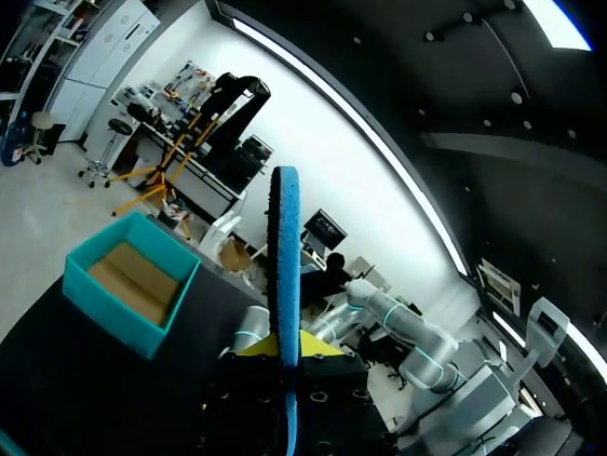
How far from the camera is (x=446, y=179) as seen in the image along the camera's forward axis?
9.928ft

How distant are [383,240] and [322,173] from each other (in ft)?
4.980

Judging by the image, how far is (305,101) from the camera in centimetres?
282.3

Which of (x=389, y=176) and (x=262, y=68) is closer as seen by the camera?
(x=262, y=68)

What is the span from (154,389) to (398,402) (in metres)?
3.758

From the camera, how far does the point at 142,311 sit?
500mm

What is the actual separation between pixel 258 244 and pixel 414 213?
262.9 centimetres

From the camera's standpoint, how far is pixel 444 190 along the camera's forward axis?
307.9cm

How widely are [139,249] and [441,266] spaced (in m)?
4.882

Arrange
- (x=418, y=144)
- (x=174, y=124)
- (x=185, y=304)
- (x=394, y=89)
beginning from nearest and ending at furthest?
(x=185, y=304) < (x=174, y=124) < (x=394, y=89) < (x=418, y=144)

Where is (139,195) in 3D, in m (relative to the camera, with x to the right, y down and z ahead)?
(-1.987, -0.443, 2.256)

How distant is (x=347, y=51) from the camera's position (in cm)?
230.2

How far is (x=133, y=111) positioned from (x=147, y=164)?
0.775 metres

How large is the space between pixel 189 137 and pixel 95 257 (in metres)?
2.335

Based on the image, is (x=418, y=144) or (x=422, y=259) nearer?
(x=418, y=144)

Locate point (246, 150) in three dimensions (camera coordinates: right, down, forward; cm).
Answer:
(-66.2, -92.6, 255.1)

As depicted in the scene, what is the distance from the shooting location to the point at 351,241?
11.660 ft

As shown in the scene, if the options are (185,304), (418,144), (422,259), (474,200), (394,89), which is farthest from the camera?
(422,259)

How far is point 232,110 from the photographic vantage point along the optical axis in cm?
254.6

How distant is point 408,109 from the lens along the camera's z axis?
8.771 feet

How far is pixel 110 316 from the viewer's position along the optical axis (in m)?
0.349

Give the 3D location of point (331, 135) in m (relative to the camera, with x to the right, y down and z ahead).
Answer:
(0.395, -1.303, 3.023)

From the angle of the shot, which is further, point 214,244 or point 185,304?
point 214,244
